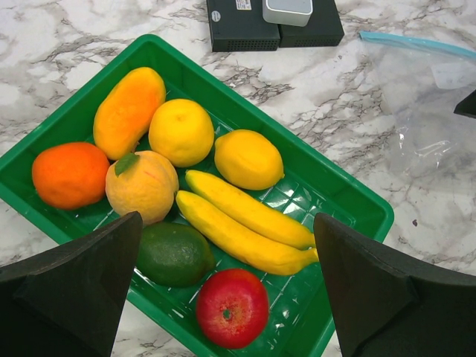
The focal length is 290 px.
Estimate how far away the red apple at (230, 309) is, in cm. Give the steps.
Actual size ≈ 7.0 cm
Opposite edges: (196, 309), (268, 309)
Size in pixels = 268 − 196 = 72 px
Depth = focal length × actual size ÷ size in pixels = 290 × 7.0 ÷ 72 = 28.2 cm
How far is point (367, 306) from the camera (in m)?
0.088
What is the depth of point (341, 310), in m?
0.111
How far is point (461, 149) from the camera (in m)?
0.443
